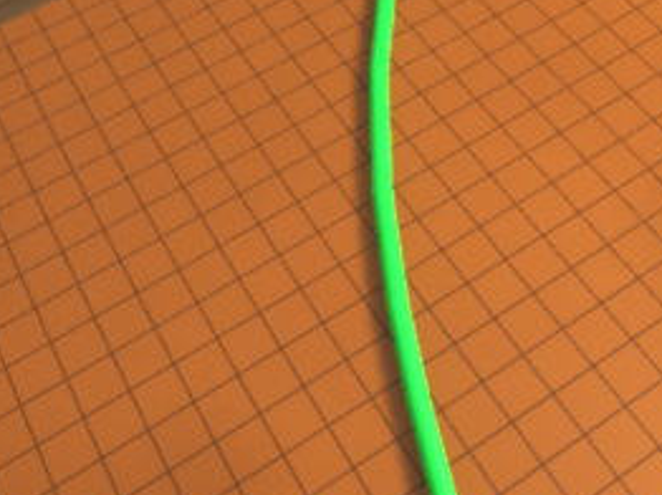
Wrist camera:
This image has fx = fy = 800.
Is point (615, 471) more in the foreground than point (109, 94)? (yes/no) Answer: Yes
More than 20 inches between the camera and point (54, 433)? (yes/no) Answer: No
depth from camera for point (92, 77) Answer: 10.4 inches
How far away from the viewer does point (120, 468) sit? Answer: 7.8 inches
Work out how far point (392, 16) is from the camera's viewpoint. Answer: 9.9 inches
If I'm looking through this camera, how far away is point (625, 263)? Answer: 7.7 inches
